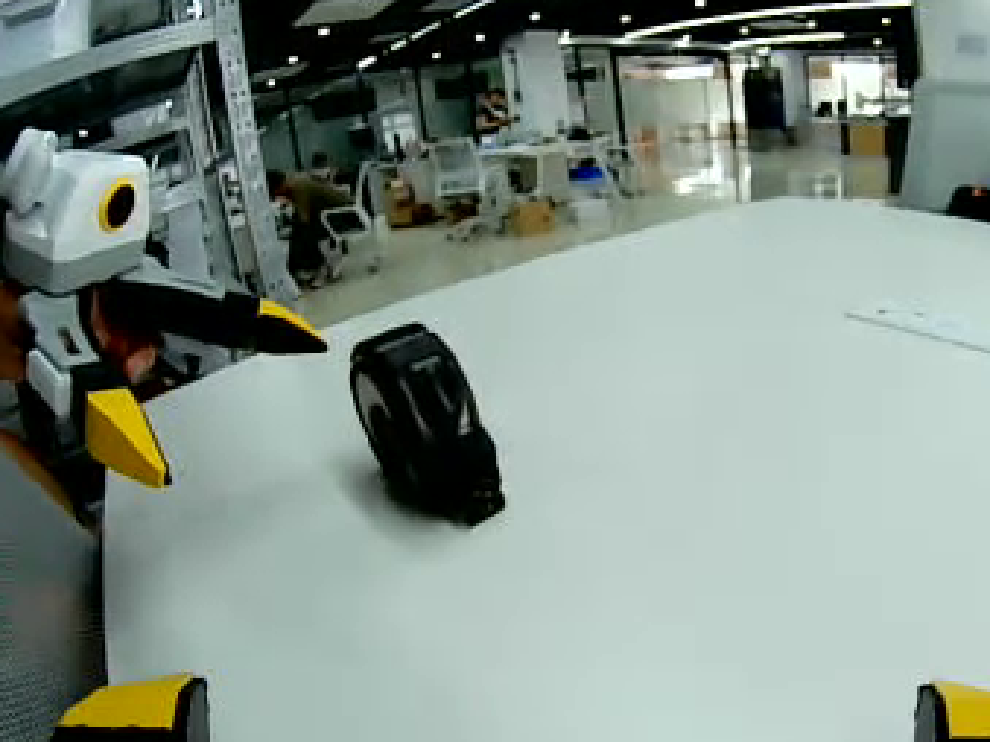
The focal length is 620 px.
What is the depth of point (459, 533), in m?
0.291
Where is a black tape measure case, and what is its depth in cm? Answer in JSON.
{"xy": [416, 401], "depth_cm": 29.2}
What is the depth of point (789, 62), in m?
5.042
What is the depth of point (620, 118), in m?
5.318
